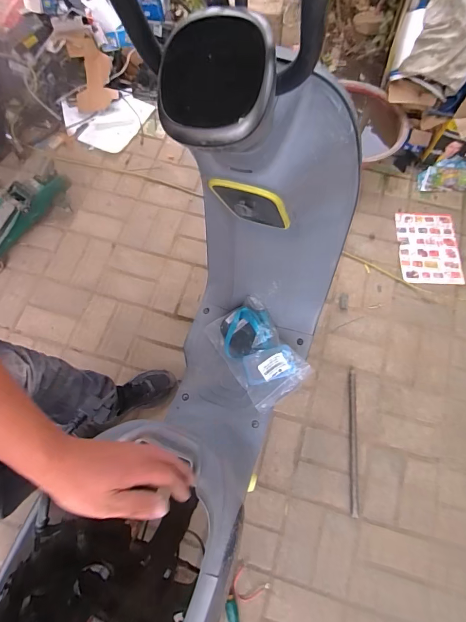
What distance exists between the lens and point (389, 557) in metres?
0.899

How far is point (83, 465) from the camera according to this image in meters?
0.312

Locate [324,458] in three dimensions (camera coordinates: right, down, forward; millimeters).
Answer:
(264, 426, 994)

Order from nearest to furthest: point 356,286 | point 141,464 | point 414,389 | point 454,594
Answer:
point 141,464, point 454,594, point 414,389, point 356,286

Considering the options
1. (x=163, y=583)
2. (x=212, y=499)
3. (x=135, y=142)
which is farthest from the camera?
(x=135, y=142)

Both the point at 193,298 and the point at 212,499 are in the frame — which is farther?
the point at 193,298

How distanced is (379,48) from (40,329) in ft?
5.631

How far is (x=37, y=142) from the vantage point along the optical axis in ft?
4.418

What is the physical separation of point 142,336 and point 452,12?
144.1 cm

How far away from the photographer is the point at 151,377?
1.009 m

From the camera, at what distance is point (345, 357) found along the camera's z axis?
3.561 feet

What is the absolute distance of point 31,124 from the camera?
1398mm

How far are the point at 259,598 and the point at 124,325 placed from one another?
0.842 meters

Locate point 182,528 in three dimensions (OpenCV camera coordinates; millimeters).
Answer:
(-108, 462, 728)

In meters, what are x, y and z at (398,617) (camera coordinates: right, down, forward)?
(0.412, 0.764, 0.857)

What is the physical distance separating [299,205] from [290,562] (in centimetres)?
90.3

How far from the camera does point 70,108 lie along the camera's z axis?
54.43 inches

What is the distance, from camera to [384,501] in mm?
950

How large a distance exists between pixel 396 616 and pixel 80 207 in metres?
1.533

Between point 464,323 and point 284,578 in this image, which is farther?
point 464,323

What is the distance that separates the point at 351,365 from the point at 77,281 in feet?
3.114

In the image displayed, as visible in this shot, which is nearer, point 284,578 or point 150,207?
point 284,578

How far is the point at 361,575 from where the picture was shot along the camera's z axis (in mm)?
891
